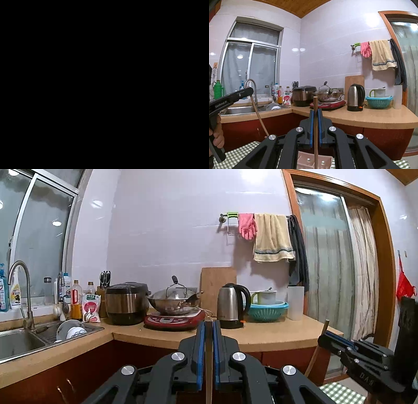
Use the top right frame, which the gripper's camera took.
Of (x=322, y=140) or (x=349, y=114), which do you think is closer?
(x=322, y=140)

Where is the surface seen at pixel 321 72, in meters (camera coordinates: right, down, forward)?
(0.129, -0.195, 1.384)

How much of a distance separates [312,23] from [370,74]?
1.576 meters

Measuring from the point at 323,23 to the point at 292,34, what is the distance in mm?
716

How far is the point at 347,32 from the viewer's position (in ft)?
3.502

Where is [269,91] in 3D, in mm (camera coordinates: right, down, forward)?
(-749, 114, 1371)

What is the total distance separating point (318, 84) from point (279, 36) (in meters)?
1.366

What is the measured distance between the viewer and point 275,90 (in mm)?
1252

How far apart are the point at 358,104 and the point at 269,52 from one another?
1.722m

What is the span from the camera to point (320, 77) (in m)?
1.400

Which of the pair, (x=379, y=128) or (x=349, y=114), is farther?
(x=349, y=114)

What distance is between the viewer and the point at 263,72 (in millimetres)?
1405

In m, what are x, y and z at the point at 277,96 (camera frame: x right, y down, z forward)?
(-0.538, 0.177, 1.216)

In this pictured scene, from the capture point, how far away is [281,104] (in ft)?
3.848

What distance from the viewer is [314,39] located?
1.508 meters

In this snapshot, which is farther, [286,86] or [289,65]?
[289,65]

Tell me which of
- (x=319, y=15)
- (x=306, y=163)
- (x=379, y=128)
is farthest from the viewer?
(x=319, y=15)

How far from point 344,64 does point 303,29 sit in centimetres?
136.9

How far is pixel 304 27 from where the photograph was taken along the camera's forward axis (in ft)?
5.767

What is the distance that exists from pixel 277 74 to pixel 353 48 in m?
1.285

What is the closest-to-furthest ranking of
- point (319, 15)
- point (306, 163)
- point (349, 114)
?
point (306, 163) → point (349, 114) → point (319, 15)

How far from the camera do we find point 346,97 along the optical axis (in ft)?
3.375

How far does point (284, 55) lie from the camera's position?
1536 millimetres
